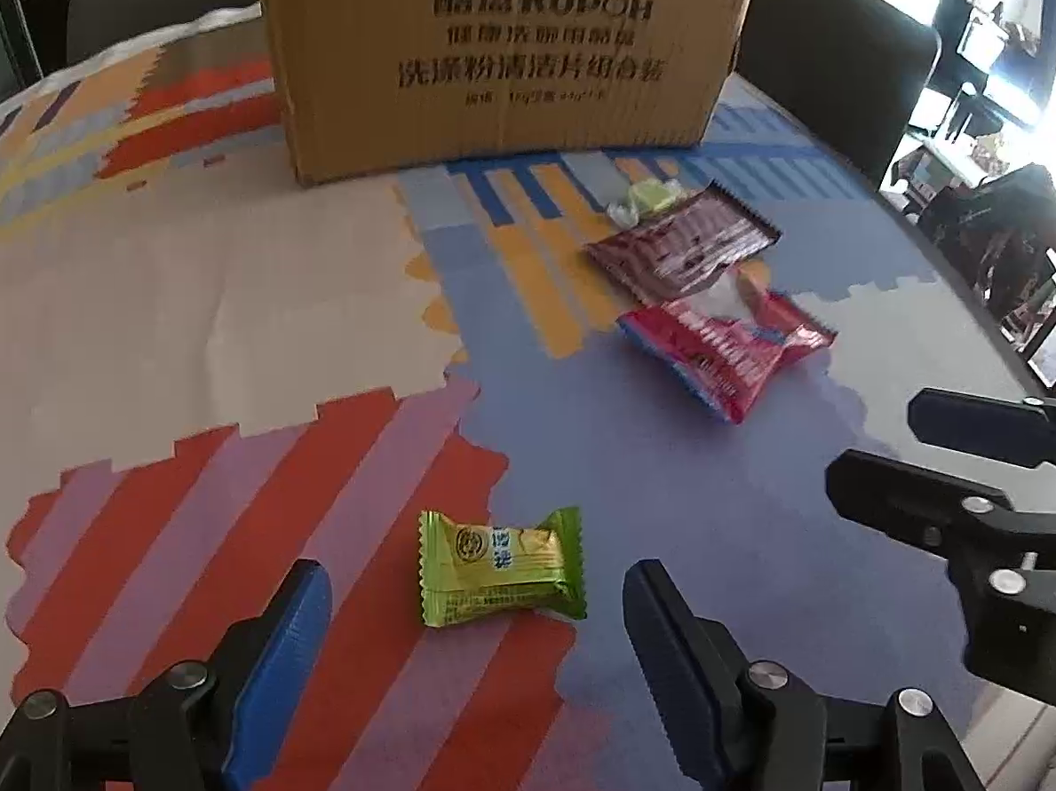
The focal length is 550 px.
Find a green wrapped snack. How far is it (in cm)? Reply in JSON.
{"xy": [502, 569], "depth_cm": 13.7}
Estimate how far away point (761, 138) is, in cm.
30.2
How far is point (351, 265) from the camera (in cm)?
21.2
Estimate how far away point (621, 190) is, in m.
0.249
